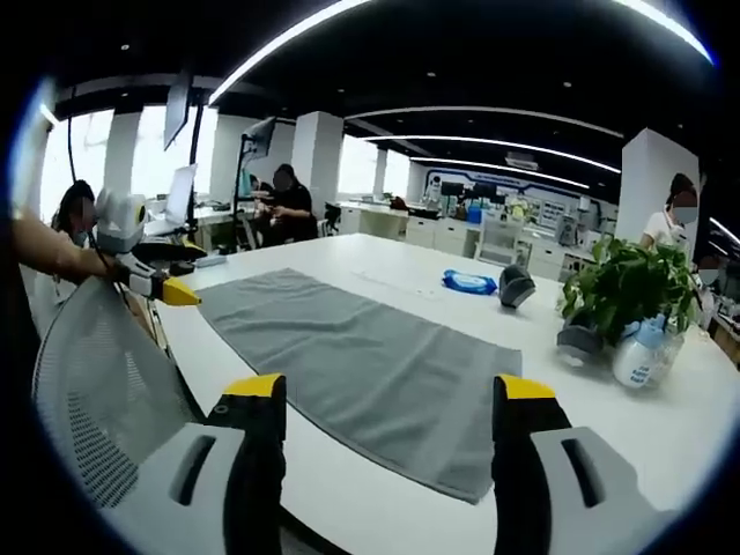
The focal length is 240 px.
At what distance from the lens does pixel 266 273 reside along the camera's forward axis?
67.7cm

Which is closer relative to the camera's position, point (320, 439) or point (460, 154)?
point (320, 439)

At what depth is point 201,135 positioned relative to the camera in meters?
2.859

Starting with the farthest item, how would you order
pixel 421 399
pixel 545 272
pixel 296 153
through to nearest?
pixel 296 153, pixel 545 272, pixel 421 399

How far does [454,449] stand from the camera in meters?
0.220

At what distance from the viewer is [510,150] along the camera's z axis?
16.347 feet

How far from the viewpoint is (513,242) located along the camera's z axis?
2564mm

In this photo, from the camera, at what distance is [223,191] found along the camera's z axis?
3.590m

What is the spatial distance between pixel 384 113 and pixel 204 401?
17.330 ft

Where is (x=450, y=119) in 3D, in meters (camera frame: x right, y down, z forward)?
(1.351, -3.011, 4.115)

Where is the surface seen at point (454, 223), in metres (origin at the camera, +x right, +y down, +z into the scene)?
(0.860, -0.544, 2.802)

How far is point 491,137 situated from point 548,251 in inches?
135.47

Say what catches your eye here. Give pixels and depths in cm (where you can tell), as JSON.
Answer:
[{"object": "blue packet", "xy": [468, 281], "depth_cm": 74.5}, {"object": "white bottle", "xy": [641, 353]}, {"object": "potted plant", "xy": [623, 288]}, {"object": "table", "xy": [380, 273], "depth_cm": 79.7}]

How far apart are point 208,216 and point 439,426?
232.1 cm

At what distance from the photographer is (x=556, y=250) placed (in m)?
2.246

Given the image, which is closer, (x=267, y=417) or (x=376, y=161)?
(x=267, y=417)

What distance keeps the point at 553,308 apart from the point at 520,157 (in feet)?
19.653

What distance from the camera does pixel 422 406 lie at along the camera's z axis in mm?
288
